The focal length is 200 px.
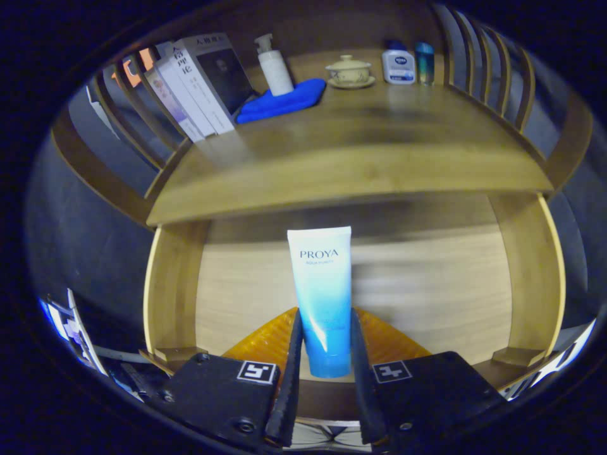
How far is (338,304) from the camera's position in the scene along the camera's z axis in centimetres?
12.0

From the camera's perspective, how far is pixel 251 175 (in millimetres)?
209

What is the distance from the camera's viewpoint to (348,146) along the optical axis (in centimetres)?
19.1

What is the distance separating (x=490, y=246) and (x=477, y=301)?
0.095 metres

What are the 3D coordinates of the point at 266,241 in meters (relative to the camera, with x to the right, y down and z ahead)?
(-0.057, 0.024, 0.309)

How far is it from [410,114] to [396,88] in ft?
0.439

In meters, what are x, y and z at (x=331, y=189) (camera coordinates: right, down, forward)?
(0.023, -0.036, 0.168)

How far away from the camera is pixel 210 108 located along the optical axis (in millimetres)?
252

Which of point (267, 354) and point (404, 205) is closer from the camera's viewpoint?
point (267, 354)

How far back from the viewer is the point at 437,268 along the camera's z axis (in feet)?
0.704

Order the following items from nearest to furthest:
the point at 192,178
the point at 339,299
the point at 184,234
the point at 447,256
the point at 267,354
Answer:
the point at 267,354 → the point at 339,299 → the point at 447,256 → the point at 192,178 → the point at 184,234

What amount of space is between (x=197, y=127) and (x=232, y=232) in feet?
0.773

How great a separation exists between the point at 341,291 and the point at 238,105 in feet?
1.282

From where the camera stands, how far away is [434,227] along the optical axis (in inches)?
9.46

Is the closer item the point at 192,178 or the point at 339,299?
the point at 339,299

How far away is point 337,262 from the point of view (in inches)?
4.69

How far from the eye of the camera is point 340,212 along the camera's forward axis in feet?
0.971
